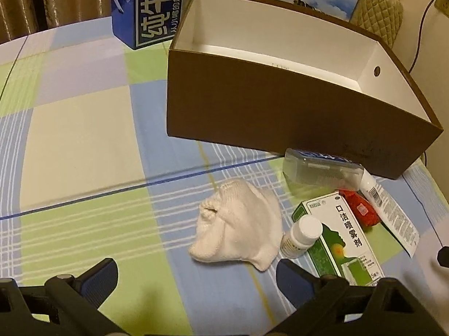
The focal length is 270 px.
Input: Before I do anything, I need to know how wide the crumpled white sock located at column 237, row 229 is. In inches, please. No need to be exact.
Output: about 3 inches
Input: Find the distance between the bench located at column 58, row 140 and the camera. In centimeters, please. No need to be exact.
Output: about 30 centimeters
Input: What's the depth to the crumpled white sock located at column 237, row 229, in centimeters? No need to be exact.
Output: about 22 centimeters
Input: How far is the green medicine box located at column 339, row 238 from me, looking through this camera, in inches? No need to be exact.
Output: about 9 inches
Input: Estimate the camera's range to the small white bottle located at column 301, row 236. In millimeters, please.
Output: about 224 millimeters
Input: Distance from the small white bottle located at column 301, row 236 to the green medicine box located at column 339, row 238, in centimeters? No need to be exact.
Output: about 5 centimeters
